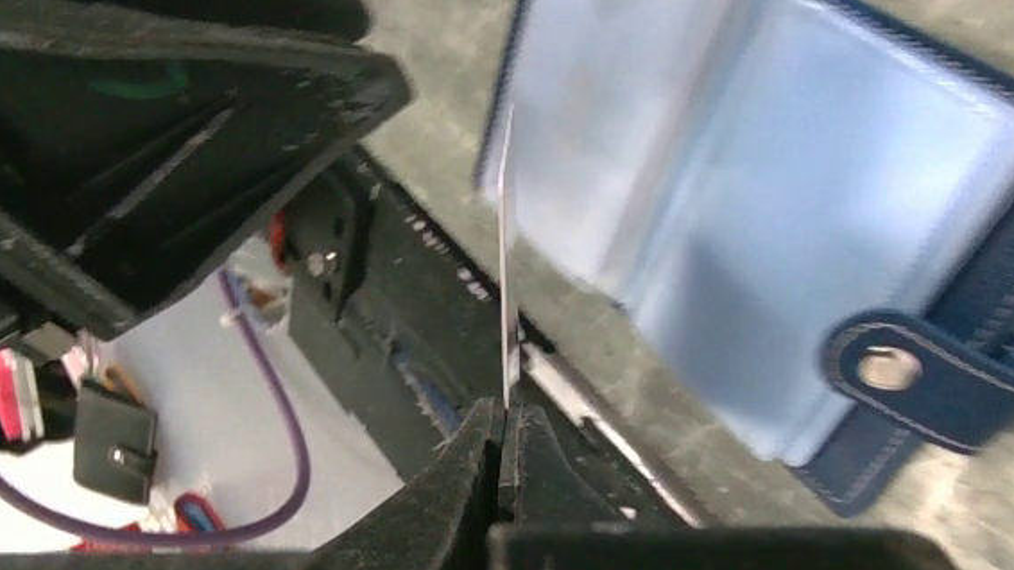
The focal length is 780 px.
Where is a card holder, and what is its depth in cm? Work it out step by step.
Location: (821, 196)
Edges: (684, 378), (869, 8)
Apparent size = sqrt((869 - 684)^2 + (378 - 8)^2) = 414 px
True size ≈ 9.8 cm
Distance = focal length * true size / apparent size = 780 * 9.8 / 414 = 18.5 cm
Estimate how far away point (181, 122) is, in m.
0.156
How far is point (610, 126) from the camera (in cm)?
20.8
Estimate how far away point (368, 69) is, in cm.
16.9
